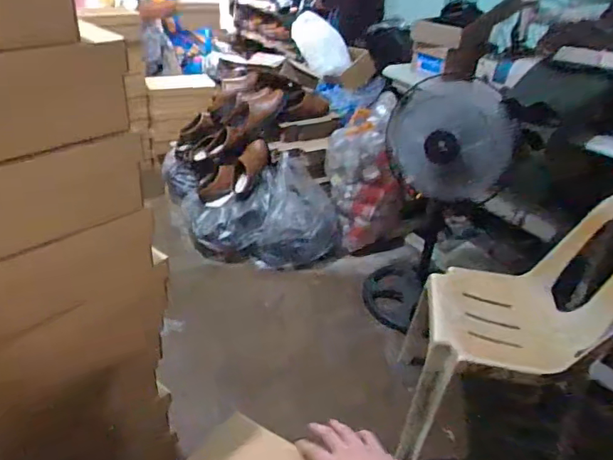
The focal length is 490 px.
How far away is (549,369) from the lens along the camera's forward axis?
47.11 inches

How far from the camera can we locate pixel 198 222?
2030mm

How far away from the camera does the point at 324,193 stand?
83.28 inches

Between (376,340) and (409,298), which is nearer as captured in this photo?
(376,340)

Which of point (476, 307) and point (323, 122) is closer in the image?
point (476, 307)

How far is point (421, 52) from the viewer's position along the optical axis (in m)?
1.838

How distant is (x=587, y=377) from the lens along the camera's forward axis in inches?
53.84

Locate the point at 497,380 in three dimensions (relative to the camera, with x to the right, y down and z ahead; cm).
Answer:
(43.5, 34.4, 113.5)

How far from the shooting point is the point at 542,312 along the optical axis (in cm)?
122.3

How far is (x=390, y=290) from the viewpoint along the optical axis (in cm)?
192.7

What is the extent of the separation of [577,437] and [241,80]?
1690 millimetres

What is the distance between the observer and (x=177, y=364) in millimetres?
1556

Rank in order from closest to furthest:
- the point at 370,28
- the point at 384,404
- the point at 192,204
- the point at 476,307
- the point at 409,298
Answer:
the point at 476,307 → the point at 384,404 → the point at 409,298 → the point at 192,204 → the point at 370,28

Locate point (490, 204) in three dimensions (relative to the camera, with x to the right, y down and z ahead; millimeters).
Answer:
(712, -100, 1923)

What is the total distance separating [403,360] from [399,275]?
49.2 cm

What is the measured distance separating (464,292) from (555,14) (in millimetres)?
849

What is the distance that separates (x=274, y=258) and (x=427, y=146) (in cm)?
77.8

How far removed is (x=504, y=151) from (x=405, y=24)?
1.066 meters

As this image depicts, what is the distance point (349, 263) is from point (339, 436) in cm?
127.8

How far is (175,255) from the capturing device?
103.42 inches

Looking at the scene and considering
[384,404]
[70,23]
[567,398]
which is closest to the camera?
[70,23]

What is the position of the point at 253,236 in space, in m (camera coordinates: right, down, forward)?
(-0.214, 0.024, 1.972)

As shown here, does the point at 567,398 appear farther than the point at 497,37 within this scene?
No
